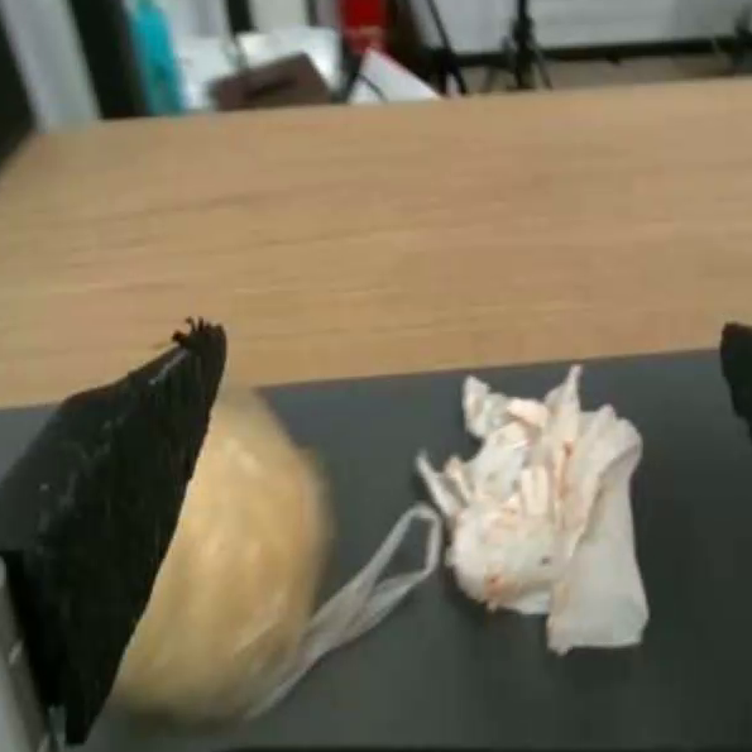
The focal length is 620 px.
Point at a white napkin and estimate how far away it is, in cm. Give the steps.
Pixel: (539, 515)
Endpoints: (448, 521), (628, 504)
Size in the image = sqrt((628 - 448)^2 + (521 - 504)^2) = 181 px
Physical size: about 6.3 cm
Distance = focal length * physical size / size in the image = 620 * 6.3 / 181 = 21.6 cm
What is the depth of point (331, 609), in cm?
20.9
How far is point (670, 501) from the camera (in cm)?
23.8
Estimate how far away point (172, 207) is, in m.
0.402
